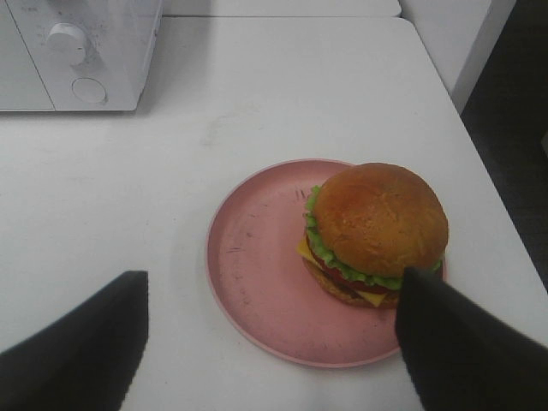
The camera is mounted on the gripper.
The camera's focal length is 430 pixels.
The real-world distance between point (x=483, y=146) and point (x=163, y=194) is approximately 146 centimeters.
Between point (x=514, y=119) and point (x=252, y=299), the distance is 168 centimeters.
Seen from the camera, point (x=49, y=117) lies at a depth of 51 centimeters.
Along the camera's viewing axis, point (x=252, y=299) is 36 centimeters out.
